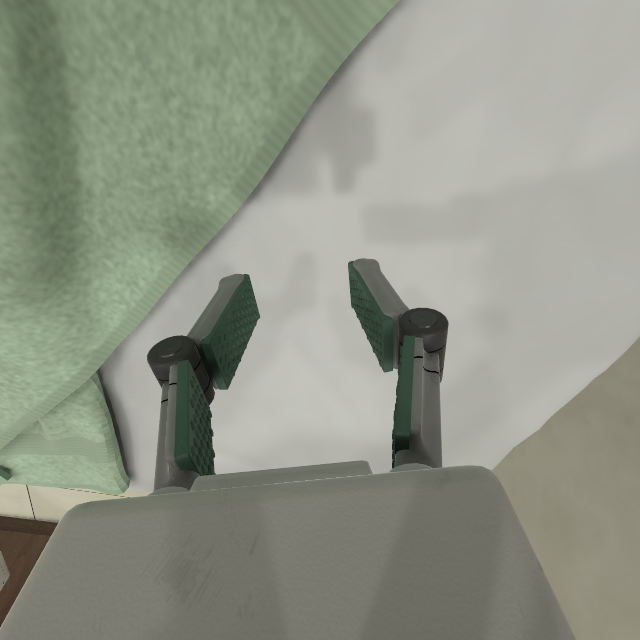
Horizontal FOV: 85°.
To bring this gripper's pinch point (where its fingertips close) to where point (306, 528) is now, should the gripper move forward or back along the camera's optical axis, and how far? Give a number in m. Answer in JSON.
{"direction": "back", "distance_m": 0.105}

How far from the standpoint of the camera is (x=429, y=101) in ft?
0.679

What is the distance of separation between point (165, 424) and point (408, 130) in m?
0.211

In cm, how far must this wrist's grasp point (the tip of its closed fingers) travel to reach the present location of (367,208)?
11.4

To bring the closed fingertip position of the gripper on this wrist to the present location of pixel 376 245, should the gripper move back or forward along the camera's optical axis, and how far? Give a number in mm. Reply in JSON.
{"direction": "forward", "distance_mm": 99}

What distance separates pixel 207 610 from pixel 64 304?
27.7 centimetres

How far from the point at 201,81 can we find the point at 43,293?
0.578 feet

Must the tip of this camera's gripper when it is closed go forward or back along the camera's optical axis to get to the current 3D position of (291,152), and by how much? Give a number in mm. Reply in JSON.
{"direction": "forward", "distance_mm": 61}

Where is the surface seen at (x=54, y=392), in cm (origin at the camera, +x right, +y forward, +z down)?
(-22.4, 29.4, 6.1)

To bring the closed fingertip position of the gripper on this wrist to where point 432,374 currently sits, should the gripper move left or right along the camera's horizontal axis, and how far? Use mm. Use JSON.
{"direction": "right", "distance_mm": 42}

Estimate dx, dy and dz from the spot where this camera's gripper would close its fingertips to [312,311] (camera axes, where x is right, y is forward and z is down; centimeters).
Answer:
(0.2, 13.3, 0.2)

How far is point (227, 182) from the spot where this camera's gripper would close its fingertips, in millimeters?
116

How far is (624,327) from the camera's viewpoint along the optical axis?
12.08 inches

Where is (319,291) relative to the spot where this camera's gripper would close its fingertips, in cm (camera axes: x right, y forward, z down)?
(0.8, 12.1, -1.4)

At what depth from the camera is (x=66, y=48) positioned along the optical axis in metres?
0.183

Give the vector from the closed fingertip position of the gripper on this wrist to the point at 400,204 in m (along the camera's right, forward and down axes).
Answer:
(0.064, 0.083, -0.071)

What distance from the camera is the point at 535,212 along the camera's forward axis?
0.244 metres

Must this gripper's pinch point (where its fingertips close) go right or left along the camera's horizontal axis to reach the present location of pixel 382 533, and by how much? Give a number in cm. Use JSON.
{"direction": "right", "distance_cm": 1.7}

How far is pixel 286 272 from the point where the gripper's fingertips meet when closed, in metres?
0.117

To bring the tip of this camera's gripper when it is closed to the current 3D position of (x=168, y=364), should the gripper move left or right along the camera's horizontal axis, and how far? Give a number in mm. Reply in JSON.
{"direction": "left", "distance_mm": 40}
